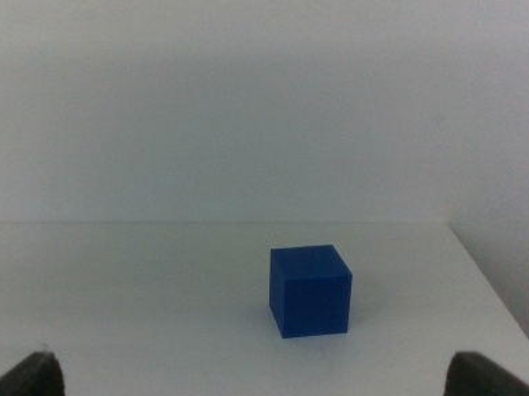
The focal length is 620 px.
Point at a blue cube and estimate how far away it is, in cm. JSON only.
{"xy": [310, 275], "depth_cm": 43.9}
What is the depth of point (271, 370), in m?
0.427
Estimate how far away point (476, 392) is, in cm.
10.3
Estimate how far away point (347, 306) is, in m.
0.452
